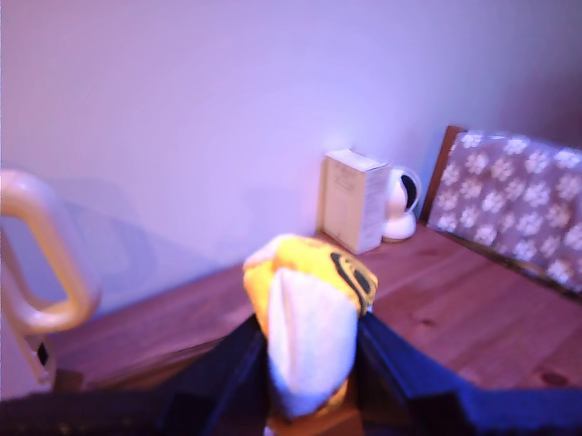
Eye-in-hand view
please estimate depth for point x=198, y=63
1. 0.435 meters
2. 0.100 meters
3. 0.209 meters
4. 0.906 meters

1

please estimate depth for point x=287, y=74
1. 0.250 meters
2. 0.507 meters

2

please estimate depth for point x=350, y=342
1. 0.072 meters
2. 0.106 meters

2

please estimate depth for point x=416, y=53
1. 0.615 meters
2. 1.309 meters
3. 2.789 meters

1

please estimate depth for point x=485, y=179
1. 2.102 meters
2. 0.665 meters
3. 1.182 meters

2

